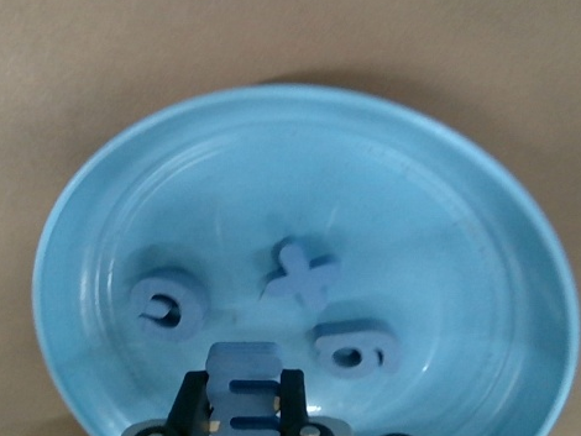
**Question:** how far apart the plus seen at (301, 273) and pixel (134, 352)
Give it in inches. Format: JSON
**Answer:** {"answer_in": 3.4}

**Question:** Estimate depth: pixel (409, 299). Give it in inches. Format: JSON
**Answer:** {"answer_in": 7.3}

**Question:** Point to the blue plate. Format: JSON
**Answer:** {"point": [469, 234]}

